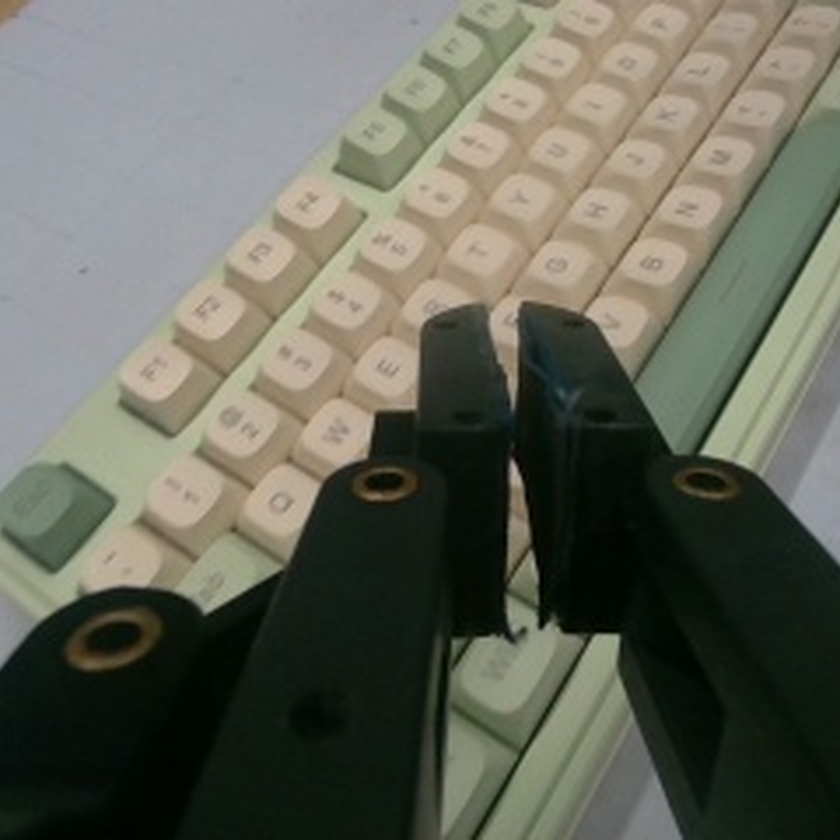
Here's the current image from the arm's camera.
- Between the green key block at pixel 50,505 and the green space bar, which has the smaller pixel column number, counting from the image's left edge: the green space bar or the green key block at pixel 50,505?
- the green key block
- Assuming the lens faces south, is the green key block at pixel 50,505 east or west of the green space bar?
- east
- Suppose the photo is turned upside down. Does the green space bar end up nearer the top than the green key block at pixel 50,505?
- no
